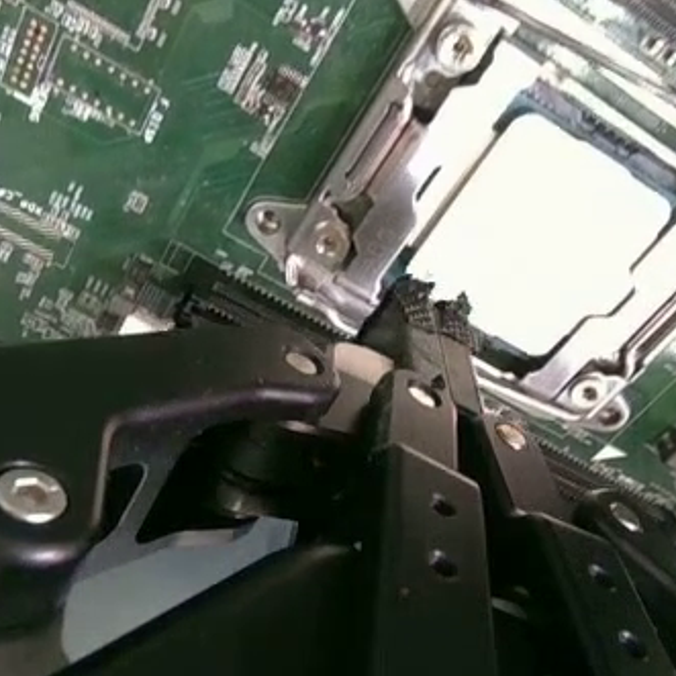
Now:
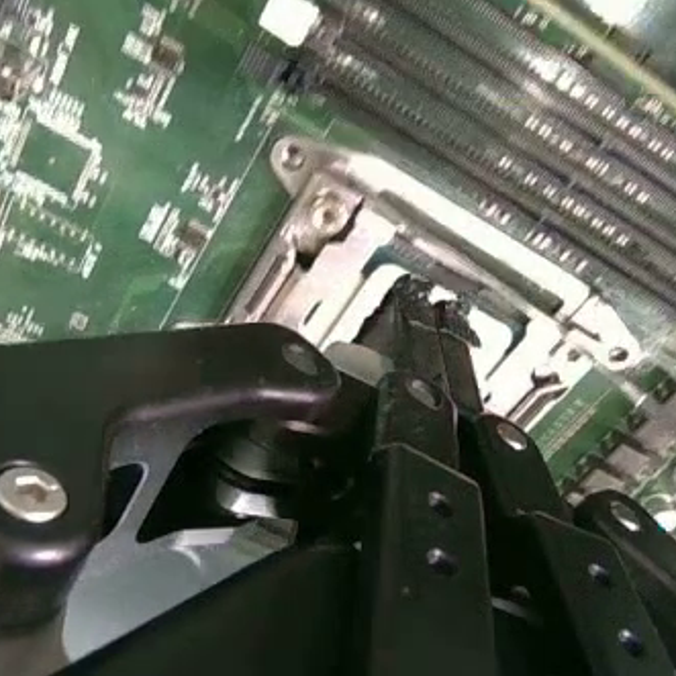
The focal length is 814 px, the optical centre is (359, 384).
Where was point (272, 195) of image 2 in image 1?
[386, 28]
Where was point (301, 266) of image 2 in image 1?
[418, 121]
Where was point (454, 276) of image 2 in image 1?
[604, 136]
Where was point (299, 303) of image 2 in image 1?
[413, 169]
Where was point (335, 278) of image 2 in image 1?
[461, 136]
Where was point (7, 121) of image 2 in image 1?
out of view
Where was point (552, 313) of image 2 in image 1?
out of view
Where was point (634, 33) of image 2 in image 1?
out of view
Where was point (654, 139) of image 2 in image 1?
out of view
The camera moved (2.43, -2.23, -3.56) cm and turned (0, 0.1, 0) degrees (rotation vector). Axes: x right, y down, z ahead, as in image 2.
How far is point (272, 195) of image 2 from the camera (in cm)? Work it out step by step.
Match in image 1: (386, 28)
Lens distortion: small
Corrected for the turn = (386, 28) rotated by (0, -0.1, 0) degrees = (385, 28)
Parallax in y = 28 − 195 = -167 px
Pixels from centre = 28 − 384 = -356 px
Depth = (focal length × move down − pixels from centre × move ahead) ÷ parallax = (814 × (-2.23) − (-356) × (-3.56)) ÷ (-167) = (-1815.22 − 1267.36) ÷ (-167) = -3082.58 ÷ (-167) = 18.5 cm
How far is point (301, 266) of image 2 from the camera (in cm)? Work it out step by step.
Match in image 1: (418, 121)
Lens distortion: small
Corrected for the turn = (418, 121) rotated by (0, -0.1, 0) degrees = (417, 121)
Parallax in y = 121 − 266 = -145 px
Pixels from centre = 121 − 384 = -263 px
Depth = (focal length × move down − pixels from centre × move ahead) ÷ parallax = (814 × (-2.23) − (-263) × (-3.56)) ÷ (-145) = (-1815.22 − 936.28) ÷ (-145) = -2751.5 ÷ (-145) = 19.0 cm
